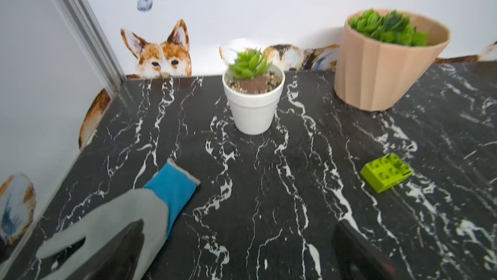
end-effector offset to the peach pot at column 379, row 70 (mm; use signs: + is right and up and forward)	(204, 22, 224)
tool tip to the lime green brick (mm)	249
